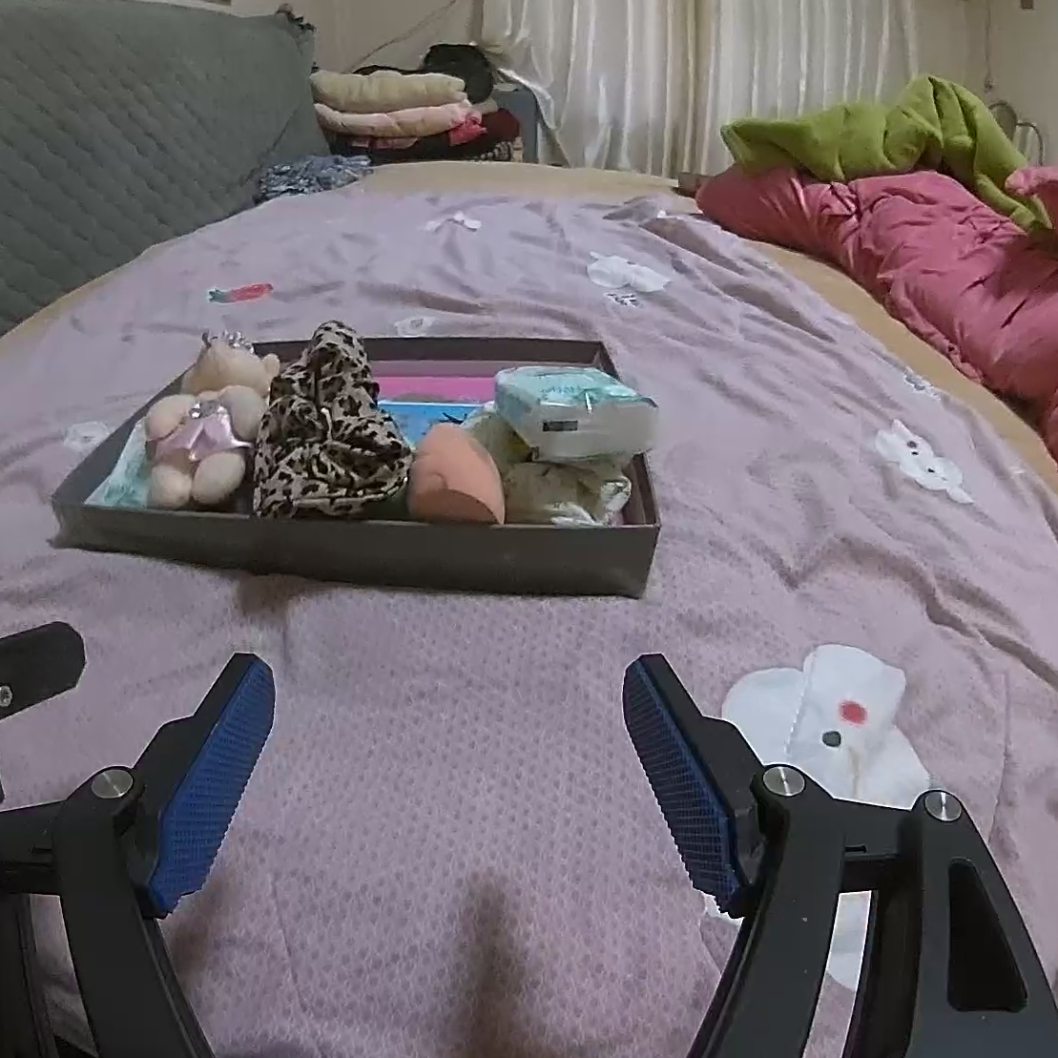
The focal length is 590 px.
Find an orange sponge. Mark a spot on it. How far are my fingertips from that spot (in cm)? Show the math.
Where the fingertips would meet: at (458, 668), depth ≈ 12.9 cm
Orange sponge: at (454, 476), depth ≈ 23.3 cm
Ahead = object depth − fingertip depth = 23.3 − 12.9 = 10.4 cm
Right of the fingertips ≈ -0.1 cm
Down from the fingertips ≈ -4.8 cm
Total distance = √(ahead² + right² + down²) = √(10.4² + (-0.1)² + (-4.8)²) = 11.5 cm
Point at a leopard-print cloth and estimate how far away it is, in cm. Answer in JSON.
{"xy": [323, 438], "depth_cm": 24.6}
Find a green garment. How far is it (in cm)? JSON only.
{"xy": [885, 130], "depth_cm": 67.5}
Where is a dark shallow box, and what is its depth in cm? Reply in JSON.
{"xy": [359, 552], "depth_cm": 24.8}
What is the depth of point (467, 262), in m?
0.64
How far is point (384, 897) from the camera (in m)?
0.15
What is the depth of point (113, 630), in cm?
23.9
